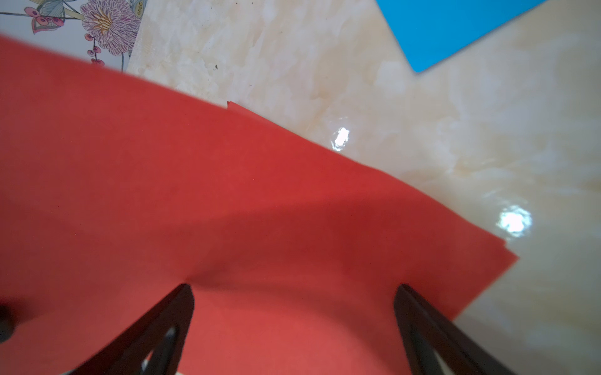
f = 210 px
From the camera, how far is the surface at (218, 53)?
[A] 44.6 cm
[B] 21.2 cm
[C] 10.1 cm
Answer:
B
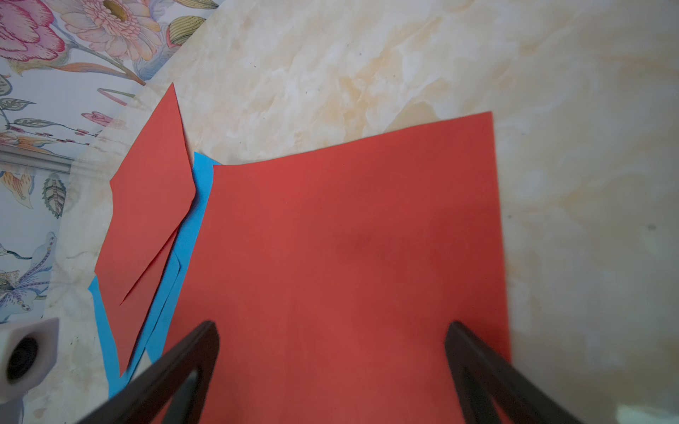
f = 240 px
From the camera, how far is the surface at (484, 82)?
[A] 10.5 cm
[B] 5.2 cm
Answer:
A
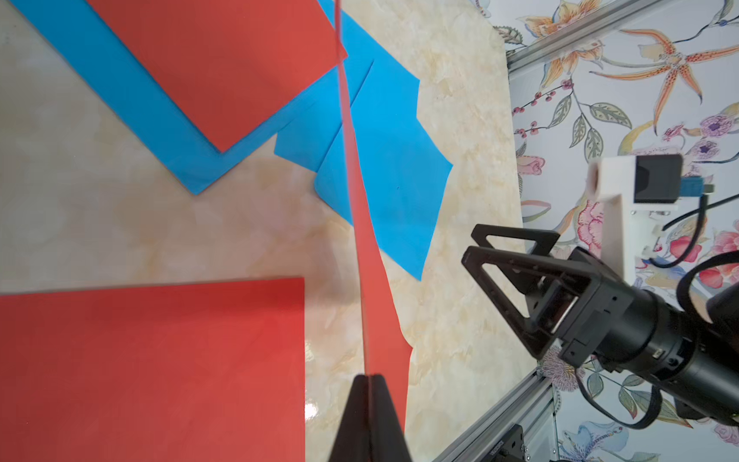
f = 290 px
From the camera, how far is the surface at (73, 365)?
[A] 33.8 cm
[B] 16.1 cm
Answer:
B
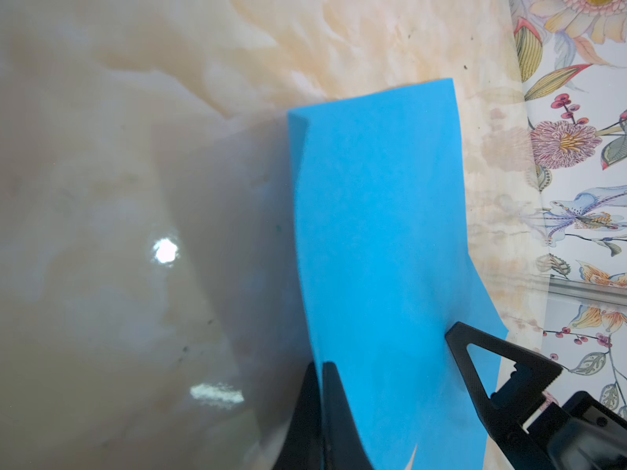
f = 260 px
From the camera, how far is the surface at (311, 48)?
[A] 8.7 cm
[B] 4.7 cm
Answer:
A
